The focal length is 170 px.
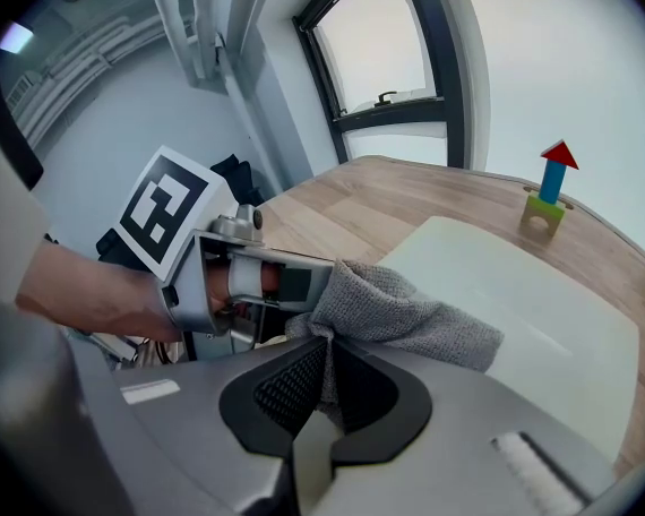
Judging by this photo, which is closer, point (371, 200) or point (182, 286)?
point (182, 286)

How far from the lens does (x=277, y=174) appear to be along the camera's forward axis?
168.2cm

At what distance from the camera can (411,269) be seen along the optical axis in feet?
0.41

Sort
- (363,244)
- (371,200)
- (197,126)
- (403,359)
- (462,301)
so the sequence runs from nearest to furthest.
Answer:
(403,359), (462,301), (363,244), (371,200), (197,126)

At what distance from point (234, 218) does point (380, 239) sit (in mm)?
212

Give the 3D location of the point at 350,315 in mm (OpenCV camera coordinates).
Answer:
(17, 37, 104)

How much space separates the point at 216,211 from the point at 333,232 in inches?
9.20

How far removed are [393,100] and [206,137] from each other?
5.837ft

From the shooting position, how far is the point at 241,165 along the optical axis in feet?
5.00

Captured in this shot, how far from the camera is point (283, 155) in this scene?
59.35 inches

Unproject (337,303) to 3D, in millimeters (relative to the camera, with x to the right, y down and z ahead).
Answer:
(10, 29, 106)

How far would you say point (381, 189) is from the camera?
14.78 inches

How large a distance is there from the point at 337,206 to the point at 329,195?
0.09 m

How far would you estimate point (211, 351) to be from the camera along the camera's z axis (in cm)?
9.7

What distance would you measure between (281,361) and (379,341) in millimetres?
61

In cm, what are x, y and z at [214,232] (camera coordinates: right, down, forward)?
(-6.4, -1.5, 9.1)

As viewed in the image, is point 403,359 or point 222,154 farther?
point 222,154

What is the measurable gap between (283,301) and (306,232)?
0.856ft

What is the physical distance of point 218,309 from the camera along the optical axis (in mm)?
96

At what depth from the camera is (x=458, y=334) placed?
0.08m

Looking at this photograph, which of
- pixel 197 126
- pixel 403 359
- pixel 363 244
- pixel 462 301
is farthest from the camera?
pixel 197 126

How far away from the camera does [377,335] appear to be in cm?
9.9
